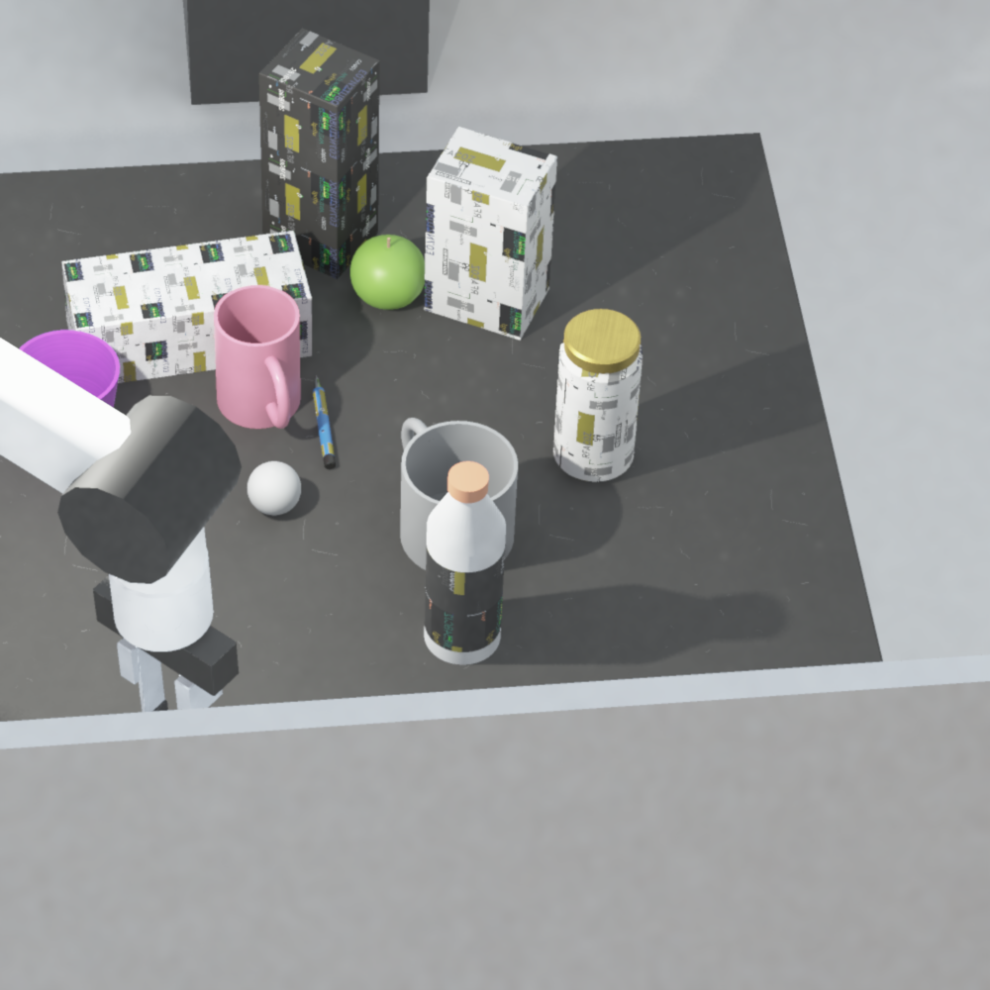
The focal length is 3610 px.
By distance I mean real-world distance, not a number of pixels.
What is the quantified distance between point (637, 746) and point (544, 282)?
0.930m

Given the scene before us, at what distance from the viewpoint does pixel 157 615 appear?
2.463 metres

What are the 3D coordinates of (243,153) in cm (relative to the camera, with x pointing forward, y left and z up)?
(434.4, 30.3, 41.1)

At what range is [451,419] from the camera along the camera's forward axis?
2.952 metres

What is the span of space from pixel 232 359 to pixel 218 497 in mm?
485

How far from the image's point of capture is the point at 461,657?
2776mm

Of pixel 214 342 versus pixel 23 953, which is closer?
pixel 23 953

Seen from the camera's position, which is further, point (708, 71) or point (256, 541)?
point (708, 71)

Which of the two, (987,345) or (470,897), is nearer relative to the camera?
(470,897)

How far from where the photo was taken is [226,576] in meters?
2.833

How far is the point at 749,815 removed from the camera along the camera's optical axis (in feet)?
7.316

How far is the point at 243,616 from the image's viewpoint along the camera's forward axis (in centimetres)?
280.7

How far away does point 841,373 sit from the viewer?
13.561 ft

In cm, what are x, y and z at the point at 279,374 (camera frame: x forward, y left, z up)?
(286.5, 17.1, 9.6)

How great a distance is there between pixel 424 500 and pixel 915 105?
1.816m

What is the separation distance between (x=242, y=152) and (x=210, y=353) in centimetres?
141.4

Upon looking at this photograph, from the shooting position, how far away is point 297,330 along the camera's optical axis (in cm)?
288.8
